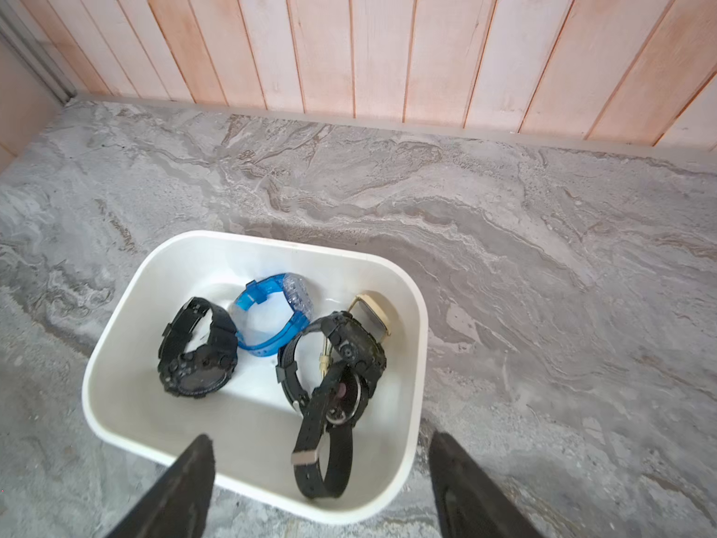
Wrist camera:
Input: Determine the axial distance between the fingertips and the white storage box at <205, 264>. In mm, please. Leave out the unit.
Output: 216
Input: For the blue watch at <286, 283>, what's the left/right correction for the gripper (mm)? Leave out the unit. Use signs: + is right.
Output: -37
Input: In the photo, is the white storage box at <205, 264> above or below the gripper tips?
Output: above
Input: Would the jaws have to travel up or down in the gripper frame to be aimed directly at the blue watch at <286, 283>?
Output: down
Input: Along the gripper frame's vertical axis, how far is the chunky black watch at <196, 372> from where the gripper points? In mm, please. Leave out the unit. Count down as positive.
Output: 84
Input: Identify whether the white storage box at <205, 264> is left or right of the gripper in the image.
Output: left
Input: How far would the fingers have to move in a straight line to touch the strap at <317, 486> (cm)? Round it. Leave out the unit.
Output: 11
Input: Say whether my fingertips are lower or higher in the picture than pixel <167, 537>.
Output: higher
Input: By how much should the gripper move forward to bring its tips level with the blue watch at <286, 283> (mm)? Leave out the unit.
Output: 180
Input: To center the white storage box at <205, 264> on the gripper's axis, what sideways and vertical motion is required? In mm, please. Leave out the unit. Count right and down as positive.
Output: [-120, 40]
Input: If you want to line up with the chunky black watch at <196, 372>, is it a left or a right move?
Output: left
